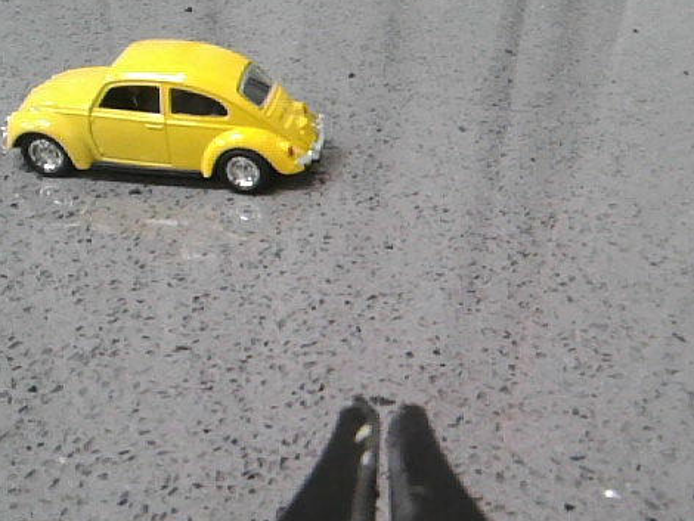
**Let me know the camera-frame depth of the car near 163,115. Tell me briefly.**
Around 25.1 cm.

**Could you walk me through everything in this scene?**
A shiny yellow toy car with a rounded, classic shape sits toward the upper left, facing left. It rests on a glossy grey surface covered in dark speckles. At the bottom edge, the blurry dark tips of the gripper poke into view.

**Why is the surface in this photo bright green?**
It isn't green; the surface is grey with dark speckles.

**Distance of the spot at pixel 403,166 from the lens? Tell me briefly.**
Close to 28.4 cm.

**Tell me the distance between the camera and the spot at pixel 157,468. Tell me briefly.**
It's about 16.6 cm away.

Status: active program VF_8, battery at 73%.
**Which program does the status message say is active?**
Program VF_8

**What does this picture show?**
It shows a yellow toy car on a speckled grey surface, with dark gripper tips at the bottom edge.

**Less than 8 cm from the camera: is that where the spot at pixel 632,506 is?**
No.

